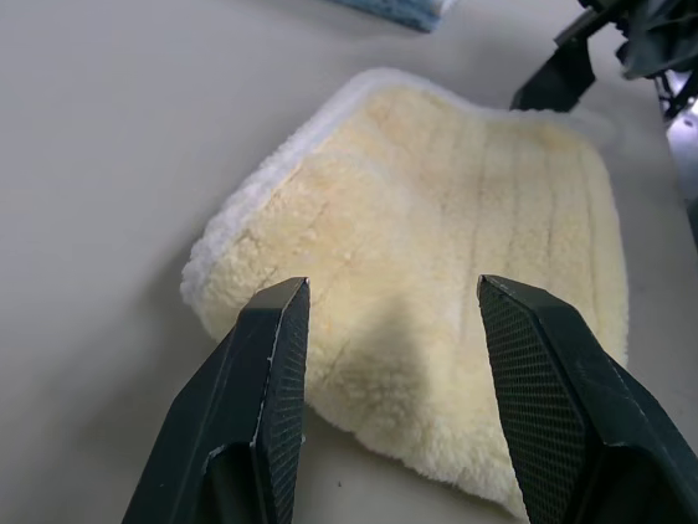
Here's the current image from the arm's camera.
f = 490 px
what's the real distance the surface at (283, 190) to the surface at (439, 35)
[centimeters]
The direct distance between the surface at (283, 190) and the surface at (439, 35) works out to 30.7 centimeters.
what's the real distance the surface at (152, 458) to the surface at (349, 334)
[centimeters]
The direct distance between the surface at (152, 458) and the surface at (349, 334) works out to 6.4 centimeters.
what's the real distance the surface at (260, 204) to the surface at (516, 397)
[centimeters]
The direct distance between the surface at (260, 204) and the surface at (516, 397) works out to 7.9 centimeters.
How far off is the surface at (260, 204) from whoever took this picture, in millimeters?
The estimated depth of the surface at (260, 204) from the camera is 128 millimeters.
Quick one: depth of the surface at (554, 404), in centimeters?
The depth of the surface at (554, 404) is 6.8 centimeters.
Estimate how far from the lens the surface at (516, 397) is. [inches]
The estimated depth of the surface at (516, 397) from the camera is 3.3 inches.
